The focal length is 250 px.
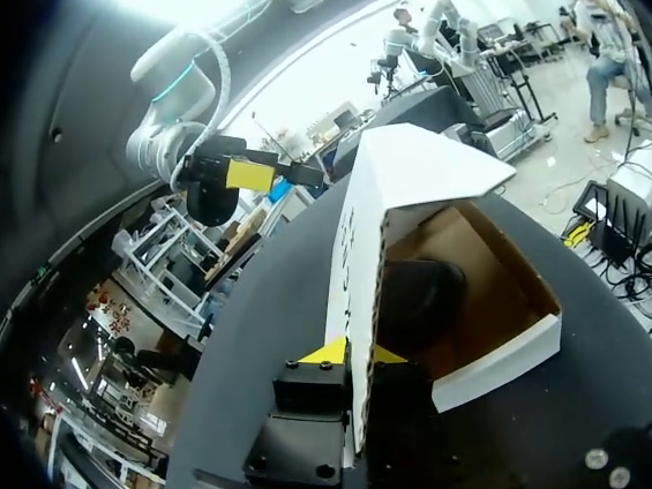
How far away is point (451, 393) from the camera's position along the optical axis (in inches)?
3.50

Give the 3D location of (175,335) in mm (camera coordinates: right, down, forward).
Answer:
(-2034, 1162, 2635)

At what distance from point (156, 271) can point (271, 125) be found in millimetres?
3354

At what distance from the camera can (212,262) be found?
131.10 inches

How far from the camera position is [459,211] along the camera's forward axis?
0.234 meters

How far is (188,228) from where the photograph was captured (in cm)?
324.5

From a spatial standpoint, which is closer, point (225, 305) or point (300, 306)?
point (300, 306)

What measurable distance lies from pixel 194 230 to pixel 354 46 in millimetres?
3735

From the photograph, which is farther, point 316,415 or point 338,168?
point 338,168

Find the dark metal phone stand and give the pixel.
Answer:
(417, 303)

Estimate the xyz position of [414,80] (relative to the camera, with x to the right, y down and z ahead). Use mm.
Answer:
(1398, -2799, 3209)

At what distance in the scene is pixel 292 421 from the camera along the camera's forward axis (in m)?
0.060

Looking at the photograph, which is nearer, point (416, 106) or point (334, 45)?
point (416, 106)

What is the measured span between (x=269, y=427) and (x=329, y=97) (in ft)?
15.627

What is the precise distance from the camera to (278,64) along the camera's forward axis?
3411 millimetres

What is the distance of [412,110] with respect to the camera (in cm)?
97.4

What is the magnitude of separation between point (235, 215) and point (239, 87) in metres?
2.438

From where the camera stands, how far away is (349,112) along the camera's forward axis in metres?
3.930
